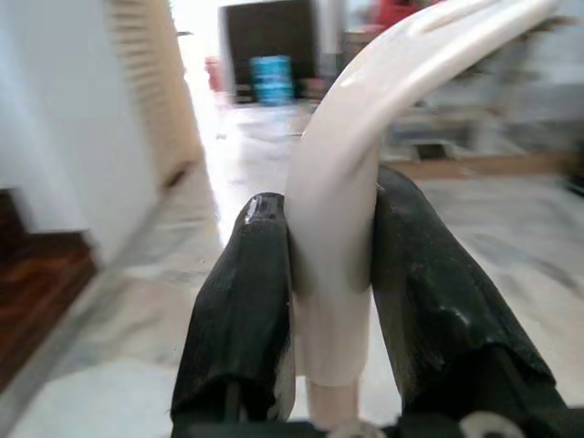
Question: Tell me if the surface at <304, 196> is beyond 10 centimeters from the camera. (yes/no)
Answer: no

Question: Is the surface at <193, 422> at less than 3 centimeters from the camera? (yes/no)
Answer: no

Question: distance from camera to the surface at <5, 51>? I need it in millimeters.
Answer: 870

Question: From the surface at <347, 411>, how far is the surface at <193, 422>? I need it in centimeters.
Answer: 7.3

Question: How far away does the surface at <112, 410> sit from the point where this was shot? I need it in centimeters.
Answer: 84.3

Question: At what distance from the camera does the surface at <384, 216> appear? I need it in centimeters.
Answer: 7.1

